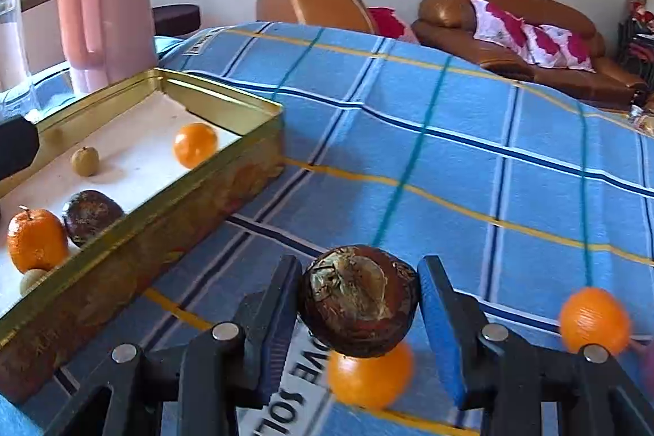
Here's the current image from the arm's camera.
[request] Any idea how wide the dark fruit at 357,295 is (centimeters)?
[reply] 3.8 cm
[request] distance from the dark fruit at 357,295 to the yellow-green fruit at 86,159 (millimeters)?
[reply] 266 mm
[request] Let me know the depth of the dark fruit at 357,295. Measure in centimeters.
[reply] 10.2 cm
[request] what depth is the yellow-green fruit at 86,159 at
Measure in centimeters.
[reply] 22.9 cm
